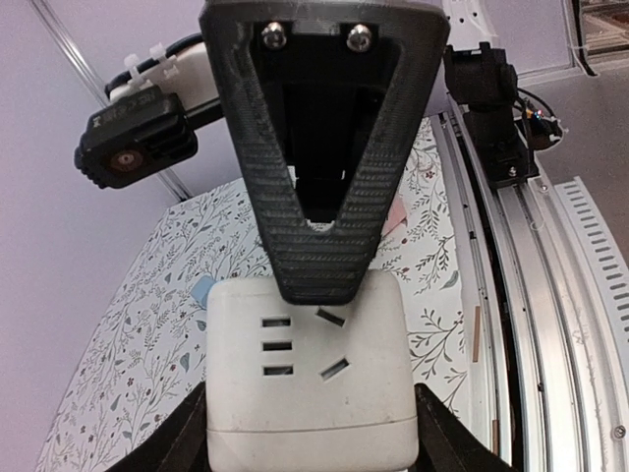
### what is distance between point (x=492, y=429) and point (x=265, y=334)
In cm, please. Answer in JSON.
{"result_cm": 24.8}

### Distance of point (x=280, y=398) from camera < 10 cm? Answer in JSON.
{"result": true}

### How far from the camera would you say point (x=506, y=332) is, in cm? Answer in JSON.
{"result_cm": 27.5}

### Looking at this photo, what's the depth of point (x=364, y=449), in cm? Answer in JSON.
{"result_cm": 6.9}

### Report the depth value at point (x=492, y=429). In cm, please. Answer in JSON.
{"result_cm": 21.3}

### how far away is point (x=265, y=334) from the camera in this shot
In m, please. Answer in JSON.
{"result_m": 0.082}

